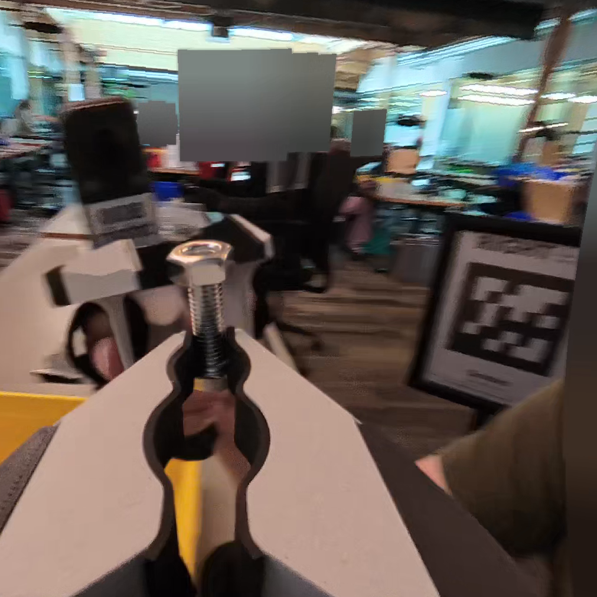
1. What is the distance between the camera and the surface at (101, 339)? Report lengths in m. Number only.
0.21
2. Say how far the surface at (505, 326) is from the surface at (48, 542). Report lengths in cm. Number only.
81
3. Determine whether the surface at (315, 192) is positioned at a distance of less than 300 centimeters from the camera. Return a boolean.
True
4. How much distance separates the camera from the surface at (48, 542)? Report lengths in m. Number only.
0.06
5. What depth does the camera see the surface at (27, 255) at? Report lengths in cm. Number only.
150
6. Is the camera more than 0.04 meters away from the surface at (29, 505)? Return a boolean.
True
